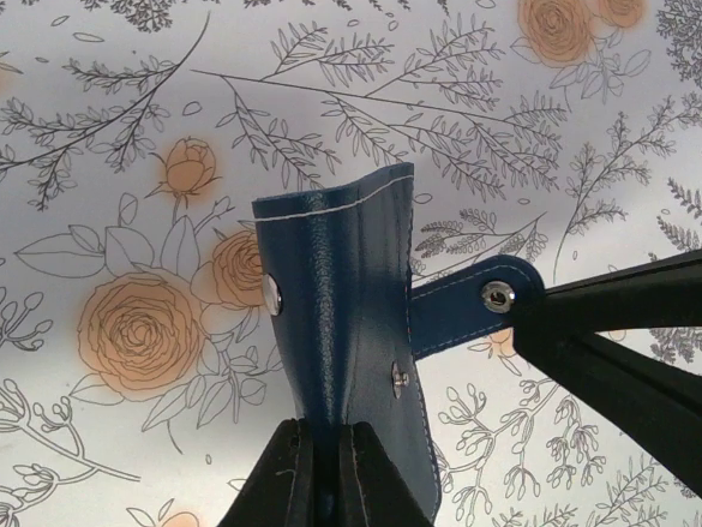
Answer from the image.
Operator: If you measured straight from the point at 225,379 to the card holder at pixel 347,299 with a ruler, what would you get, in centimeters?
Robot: Around 10.0 centimetres
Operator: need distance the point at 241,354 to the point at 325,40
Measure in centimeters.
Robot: Around 11.9 centimetres
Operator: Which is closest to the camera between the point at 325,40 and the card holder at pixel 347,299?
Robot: The card holder at pixel 347,299
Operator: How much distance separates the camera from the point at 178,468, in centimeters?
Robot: Around 16.5 centimetres
